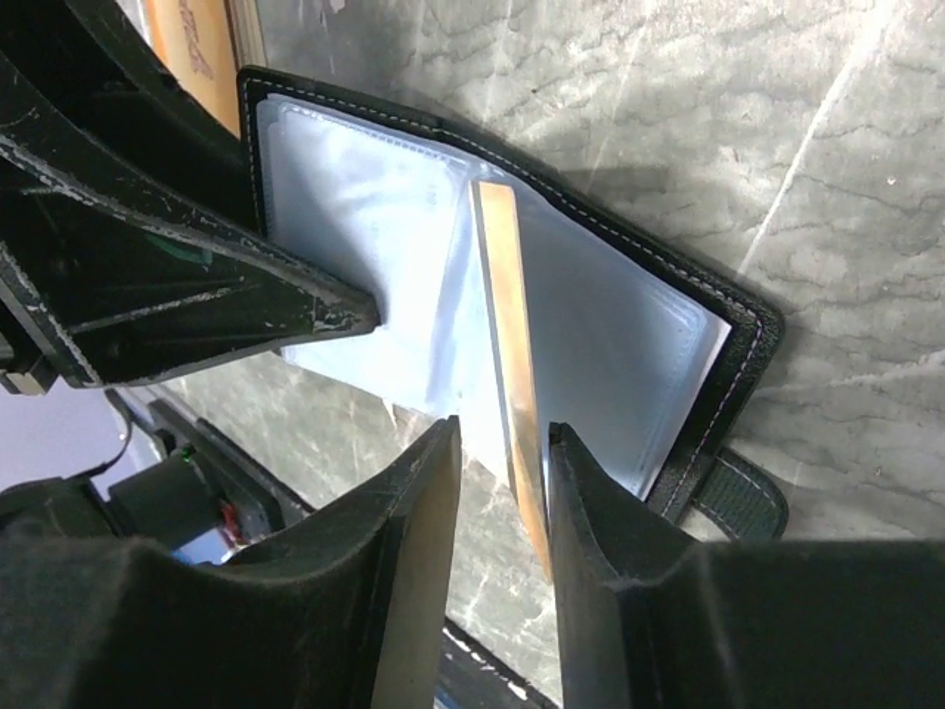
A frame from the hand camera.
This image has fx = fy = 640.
| claw tip to the card holder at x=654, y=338 distance (millimeters) | 41 |
